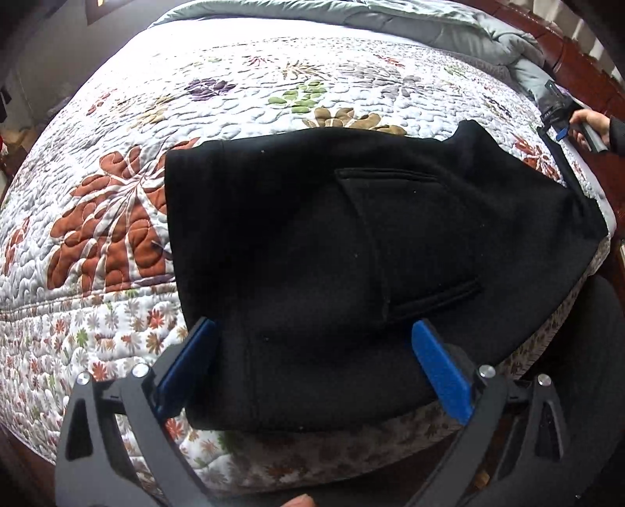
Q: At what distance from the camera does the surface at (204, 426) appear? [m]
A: 0.084 meters
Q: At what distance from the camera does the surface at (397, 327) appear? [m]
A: 0.118 meters
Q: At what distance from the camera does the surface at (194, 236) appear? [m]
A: 0.113 meters
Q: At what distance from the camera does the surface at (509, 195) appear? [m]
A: 0.197 meters
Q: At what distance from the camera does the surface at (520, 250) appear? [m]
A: 0.162 meters
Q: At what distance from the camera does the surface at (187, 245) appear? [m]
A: 0.113 meters
